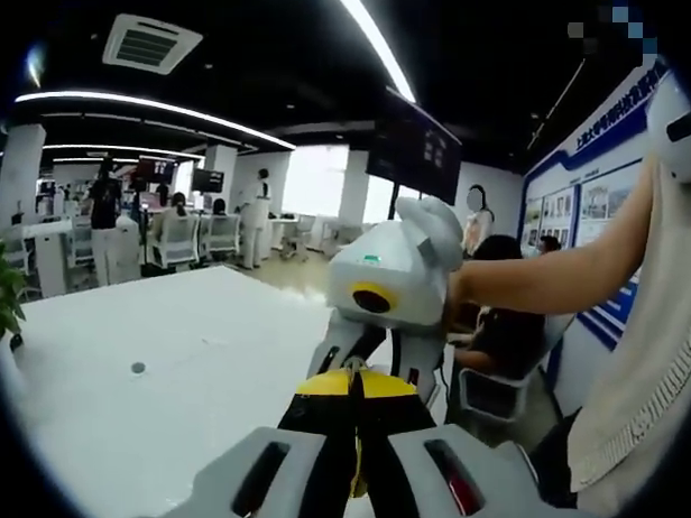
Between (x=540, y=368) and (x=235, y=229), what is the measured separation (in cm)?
418.5

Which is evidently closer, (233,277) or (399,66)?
(233,277)

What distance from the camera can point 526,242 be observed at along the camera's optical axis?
3057 mm

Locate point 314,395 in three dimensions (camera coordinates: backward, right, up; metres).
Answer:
(-0.081, -0.012, -0.053)

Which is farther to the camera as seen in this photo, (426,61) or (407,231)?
(426,61)

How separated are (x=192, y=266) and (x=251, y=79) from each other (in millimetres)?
2703

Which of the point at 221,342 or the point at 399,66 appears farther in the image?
the point at 399,66

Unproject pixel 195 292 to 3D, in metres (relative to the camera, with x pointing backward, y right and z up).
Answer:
(-0.814, -0.604, -0.132)

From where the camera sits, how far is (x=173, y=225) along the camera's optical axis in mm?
2097

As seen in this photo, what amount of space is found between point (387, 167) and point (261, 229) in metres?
3.222

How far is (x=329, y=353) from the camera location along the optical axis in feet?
0.562

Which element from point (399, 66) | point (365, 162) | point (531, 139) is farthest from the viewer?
point (365, 162)

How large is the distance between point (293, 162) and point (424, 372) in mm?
6285

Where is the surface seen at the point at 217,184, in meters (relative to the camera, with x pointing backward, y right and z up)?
(-3.299, -2.076, 1.194)

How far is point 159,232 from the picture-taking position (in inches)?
84.81

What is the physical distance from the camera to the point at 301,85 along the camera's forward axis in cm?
274.9

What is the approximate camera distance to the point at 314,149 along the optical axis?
17.921ft

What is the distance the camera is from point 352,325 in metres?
0.176

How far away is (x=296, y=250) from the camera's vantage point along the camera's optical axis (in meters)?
4.903

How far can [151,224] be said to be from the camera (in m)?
2.334

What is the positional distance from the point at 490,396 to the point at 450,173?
1063 mm

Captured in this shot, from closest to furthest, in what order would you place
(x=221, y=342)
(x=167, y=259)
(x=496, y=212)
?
(x=221, y=342) → (x=167, y=259) → (x=496, y=212)

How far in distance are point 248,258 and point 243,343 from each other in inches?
129.48
